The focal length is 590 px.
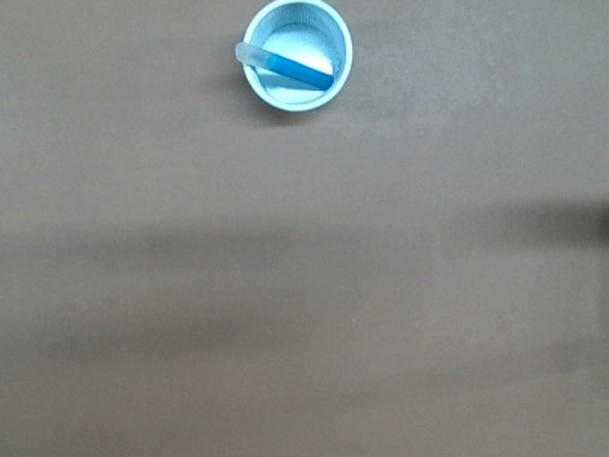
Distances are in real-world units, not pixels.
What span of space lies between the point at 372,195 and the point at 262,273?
0.138 m

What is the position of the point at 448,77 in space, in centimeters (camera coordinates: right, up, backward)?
(13.7, 14.4, -58.2)

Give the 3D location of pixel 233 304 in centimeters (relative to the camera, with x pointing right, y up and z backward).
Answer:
(-7.6, -8.1, -61.4)

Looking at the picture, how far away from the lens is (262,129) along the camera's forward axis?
1.930ft

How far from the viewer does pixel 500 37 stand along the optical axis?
57.8 centimetres

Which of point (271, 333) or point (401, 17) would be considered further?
point (271, 333)

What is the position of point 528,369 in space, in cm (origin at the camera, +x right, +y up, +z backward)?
(23.8, -15.1, -62.7)

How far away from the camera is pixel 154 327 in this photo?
0.617 meters

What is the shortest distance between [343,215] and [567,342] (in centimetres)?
27.3

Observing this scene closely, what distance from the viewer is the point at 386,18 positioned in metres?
0.574

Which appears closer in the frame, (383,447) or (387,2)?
(387,2)

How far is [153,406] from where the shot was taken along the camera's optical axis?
63.1 cm

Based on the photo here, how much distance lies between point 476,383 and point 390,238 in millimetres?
185

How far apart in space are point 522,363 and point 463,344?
0.067 m

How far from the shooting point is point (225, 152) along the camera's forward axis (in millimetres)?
591

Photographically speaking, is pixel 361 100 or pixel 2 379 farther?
pixel 2 379

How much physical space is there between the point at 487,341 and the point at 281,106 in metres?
0.328

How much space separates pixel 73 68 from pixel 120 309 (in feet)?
0.819

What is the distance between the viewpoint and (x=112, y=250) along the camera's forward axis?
1.983ft

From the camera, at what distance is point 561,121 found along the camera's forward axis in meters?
0.589

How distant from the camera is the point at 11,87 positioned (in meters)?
0.579
